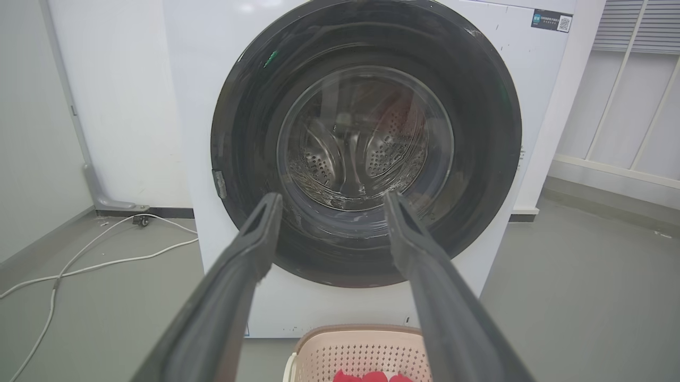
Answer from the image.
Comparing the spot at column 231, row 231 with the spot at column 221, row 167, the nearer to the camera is the spot at column 221, row 167.
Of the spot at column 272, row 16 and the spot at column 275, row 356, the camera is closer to the spot at column 272, row 16.
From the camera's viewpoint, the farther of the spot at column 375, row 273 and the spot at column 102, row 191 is the spot at column 102, row 191.
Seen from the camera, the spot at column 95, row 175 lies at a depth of 102.5 cm.
